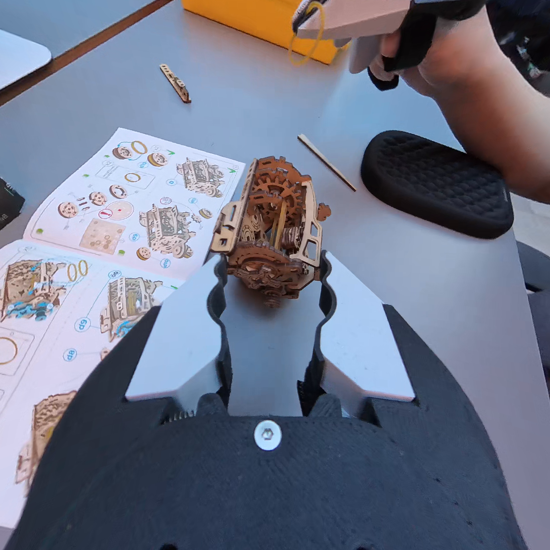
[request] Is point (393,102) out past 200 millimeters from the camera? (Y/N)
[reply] Y.
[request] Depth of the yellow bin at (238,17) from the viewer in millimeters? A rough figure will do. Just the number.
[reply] 365
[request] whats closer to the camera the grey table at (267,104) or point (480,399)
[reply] point (480,399)
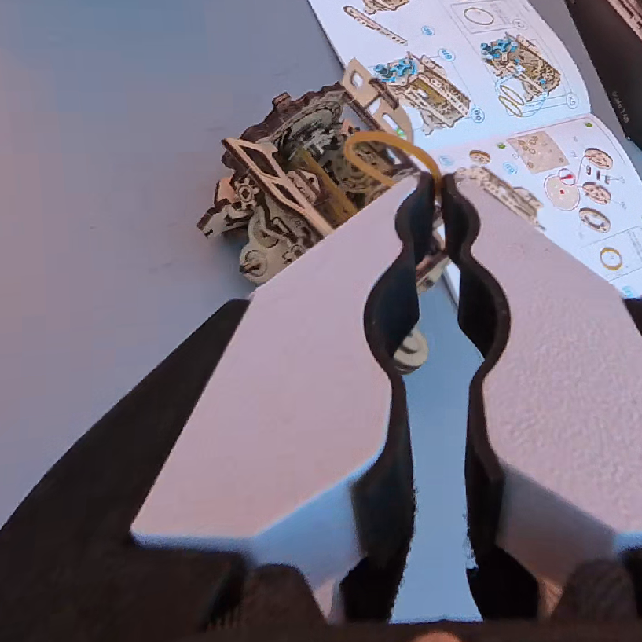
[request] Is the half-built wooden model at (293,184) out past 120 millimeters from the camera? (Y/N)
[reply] Y.
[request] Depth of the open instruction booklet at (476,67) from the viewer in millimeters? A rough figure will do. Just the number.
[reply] 327
